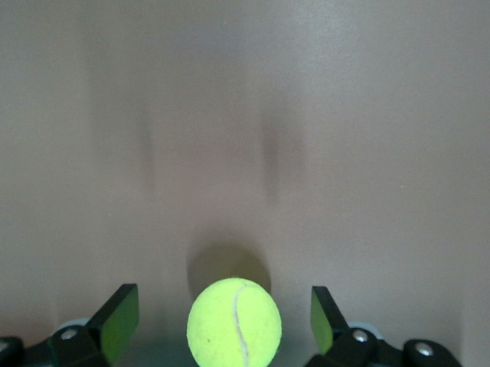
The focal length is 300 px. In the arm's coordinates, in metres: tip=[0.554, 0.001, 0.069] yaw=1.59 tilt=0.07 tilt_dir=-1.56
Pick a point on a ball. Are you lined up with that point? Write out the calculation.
Ball: pixel (233, 323)
Spot straight below the gripper: (238, 249)
Gap right in the picture ≈ 0.003 m
Gap up in the picture ≈ -0.026 m
Picture right, in the arm's axes = (cos(yaw), sin(yaw)) = (cos(1.59), sin(1.59)) = (-0.019, 1.000)
Picture up, in the arm's axes = (-sin(yaw), cos(yaw)) = (-1.000, -0.019)
Move = gap right * picture right + gap up * picture up = 0.003 * (-0.019, 1.000) + (-0.026) * (-1.000, -0.019) = (0.026, 0.003) m
Target = tip + move = (0.554, 0.001) + (0.026, 0.003) = (0.580, 0.004) m
Distance to move = sqrt(0.026^2 + 0.003^2) = 0.026 m
Lined up (within 0.02 m)? 0.026 >= 0.02, so no
